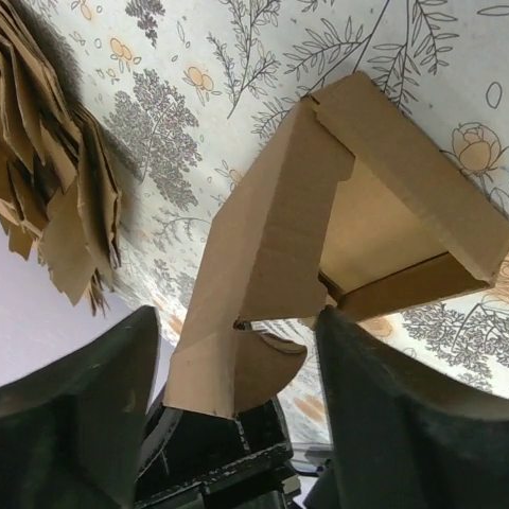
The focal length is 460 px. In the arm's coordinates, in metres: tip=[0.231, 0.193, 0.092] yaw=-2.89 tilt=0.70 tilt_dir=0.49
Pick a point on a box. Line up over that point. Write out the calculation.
Box: pixel (355, 222)
Going straight down, the gripper lands at: (238, 314)
Error right in the image ≈ 0.000 m
Error up in the image ≈ -0.040 m, ignoring height (the point only appears above the landing spot because of the viewpoint)
Image right, in the arm's axes = (cos(yaw), sin(yaw)) = (cos(-2.89), sin(-2.89)) = (-0.969, -0.249)
Image up, in the arm's axes = (-sin(yaw), cos(yaw)) = (0.249, -0.969)
Move = error right · image right + error up · image up = 0.000 · (-0.969, -0.249) + (-0.040) · (0.249, -0.969) = (-0.010, 0.039) m
Goal = tip + move = (0.231, 0.193) + (-0.010, 0.039) = (0.221, 0.232) m
Distance to move = √((-0.010)² + 0.039²) = 0.040 m
Already lined up (within 0.02 m)? 0.040 ≥ 0.02, so no
